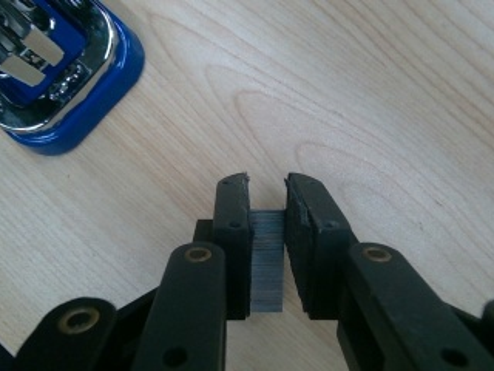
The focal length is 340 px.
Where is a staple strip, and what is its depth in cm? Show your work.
Pixel: (267, 258)
Endpoints: (267, 211), (267, 311)
Apparent span = 311 - 211 = 100 px
Actual span ≈ 2.8 cm
Distance = focal length · actual span / apparent span = 340 · 2.8 / 100 = 9.5 cm
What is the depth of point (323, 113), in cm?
12.4
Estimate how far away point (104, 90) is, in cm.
11.8
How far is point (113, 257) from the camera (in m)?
0.123
